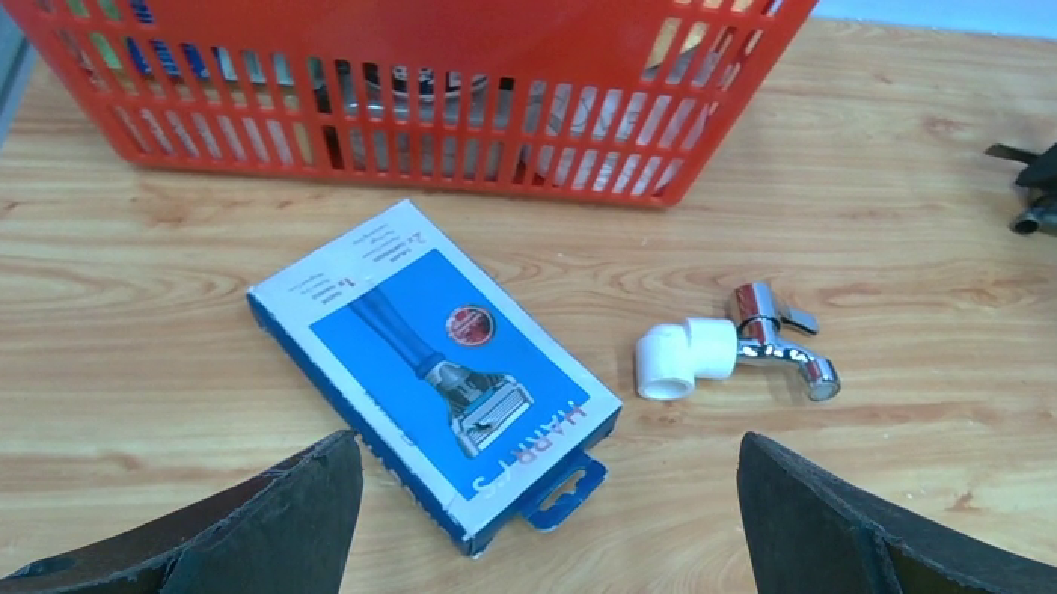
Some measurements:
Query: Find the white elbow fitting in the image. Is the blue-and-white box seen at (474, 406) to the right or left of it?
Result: left
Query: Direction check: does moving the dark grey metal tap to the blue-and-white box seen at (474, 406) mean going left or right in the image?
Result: left
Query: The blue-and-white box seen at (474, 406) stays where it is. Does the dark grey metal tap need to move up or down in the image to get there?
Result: down
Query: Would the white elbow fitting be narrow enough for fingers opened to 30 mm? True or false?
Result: False.
